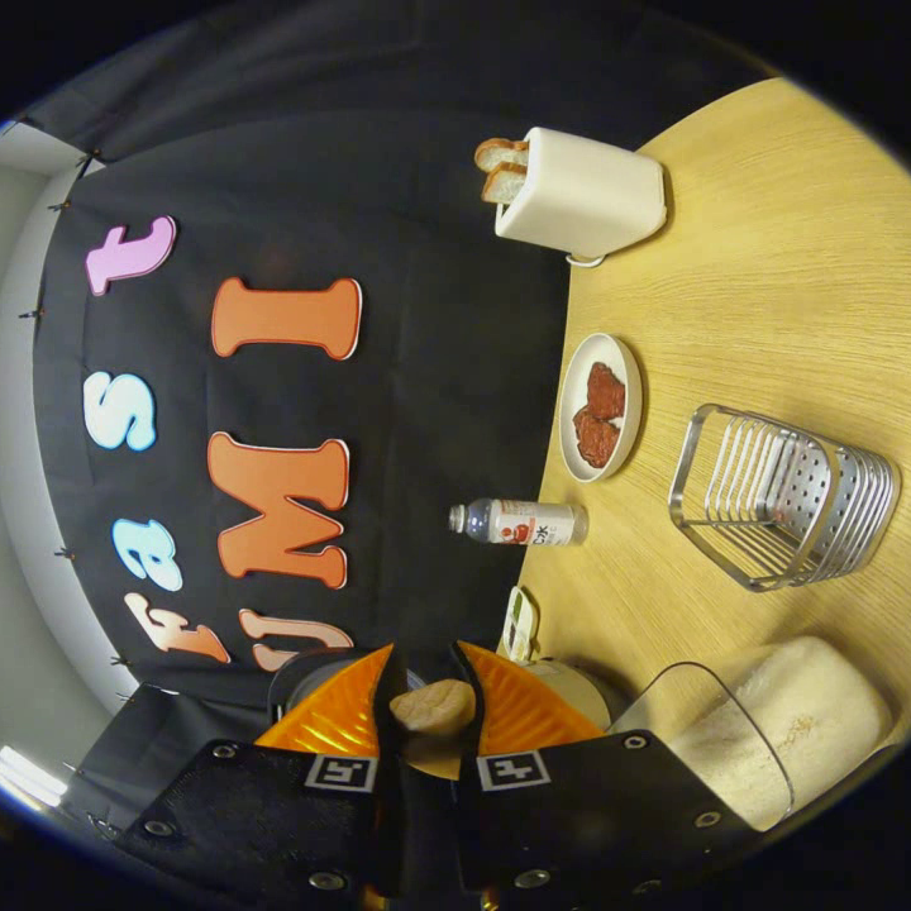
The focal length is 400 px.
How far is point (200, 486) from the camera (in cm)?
76.8
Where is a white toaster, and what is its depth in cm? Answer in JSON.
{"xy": [582, 198], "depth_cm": 28.3}
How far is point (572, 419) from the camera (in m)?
0.571
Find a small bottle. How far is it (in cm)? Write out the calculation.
Pixel: (520, 523)
Edge pixels: (449, 518), (587, 527)
Apparent size = sqrt((587 - 449)^2 + (527 - 518)^2) = 138 px
True size: about 19.4 cm
Distance from the camera = focal length * true size / apparent size = 400 * 19.4 / 138 = 56.2 cm
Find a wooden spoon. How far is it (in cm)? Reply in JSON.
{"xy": [430, 710], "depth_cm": 9.3}
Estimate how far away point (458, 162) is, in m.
0.567
